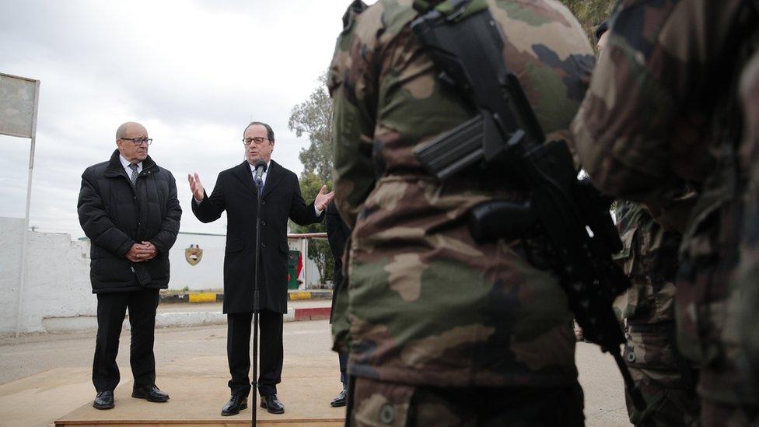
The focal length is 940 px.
the depth at the soldier in camouflage uniform at (652, 310) in m? Number only.
=> 3.92
What's the camera depth reading for the spot at pixel (500, 278) in m? Number only.
=> 3.11
What's the distance to the spot at pixel (676, 151) from the camera position in m? Number only.
=> 2.91
what depth is the spot at pixel (322, 213) at
(in m) Number only.
=> 5.88
Along the viewing direction, how far away is the spot at pixel (675, 25) in m? Number only.
=> 2.82
